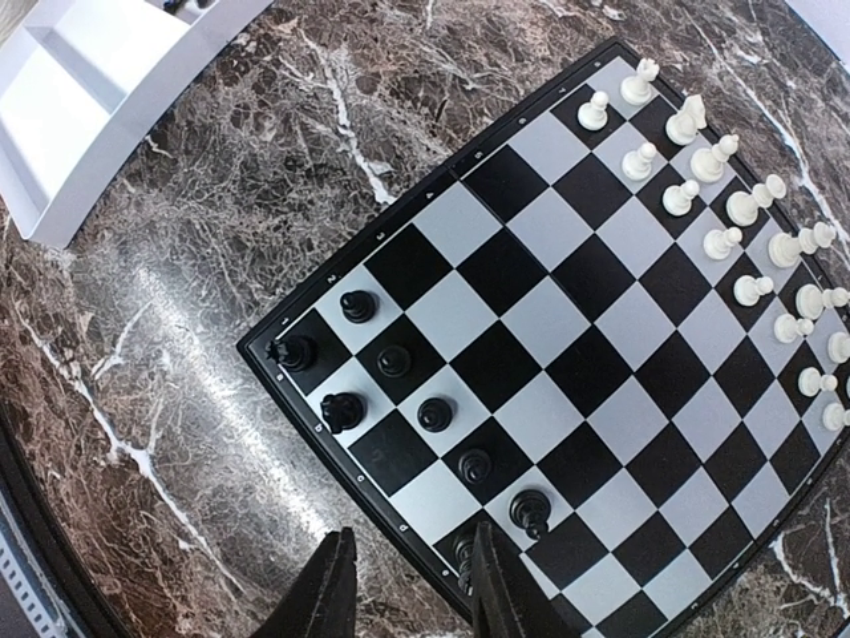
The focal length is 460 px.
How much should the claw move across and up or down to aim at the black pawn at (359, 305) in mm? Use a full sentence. In the plane at right angles to the fingers, the tool must move to align with the black pawn at (359, 305) by 25 millimetres left and 5 millimetres up.
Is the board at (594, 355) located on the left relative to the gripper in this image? no
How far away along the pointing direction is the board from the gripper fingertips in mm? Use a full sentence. Along the gripper's pointing direction, the board lies ahead of the fingertips by 113 millimetres.
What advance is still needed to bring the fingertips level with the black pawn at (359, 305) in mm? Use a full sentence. The axial distance from the jaws to the black pawn at (359, 305) is 126 millimetres.
